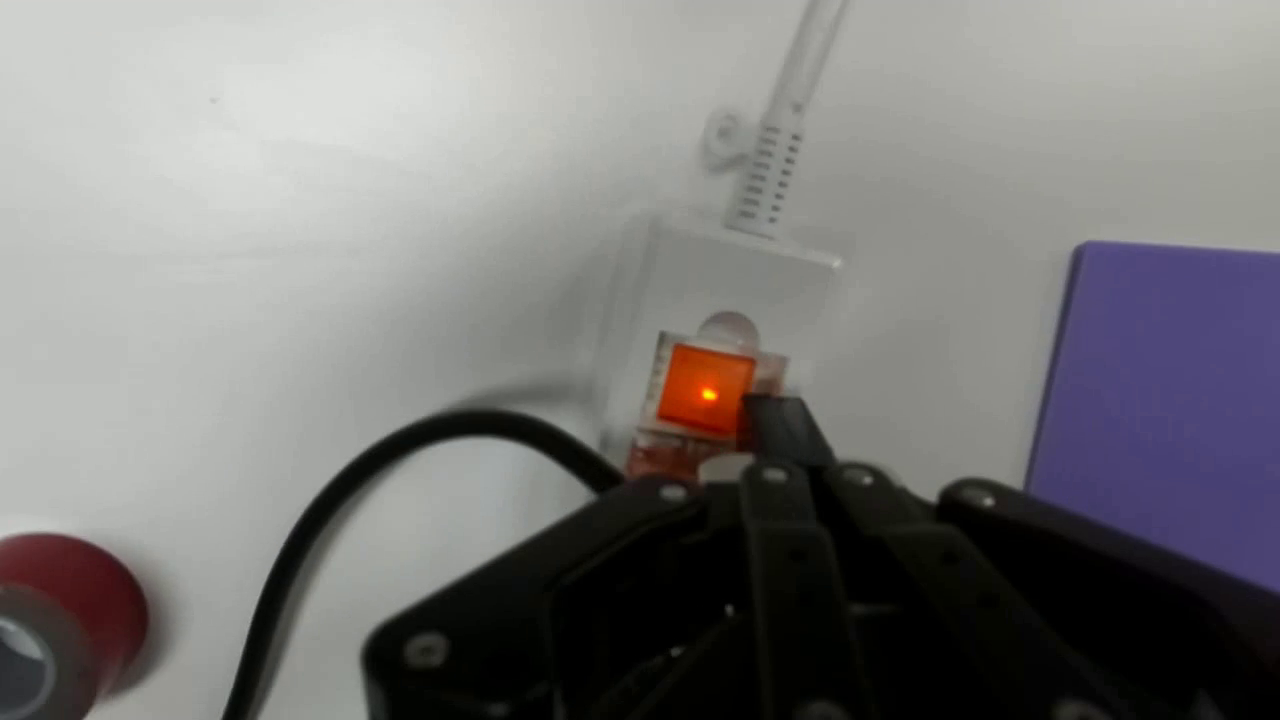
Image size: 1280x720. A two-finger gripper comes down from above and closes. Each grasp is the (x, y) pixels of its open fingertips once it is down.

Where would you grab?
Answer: [[472, 368], [479, 478]]

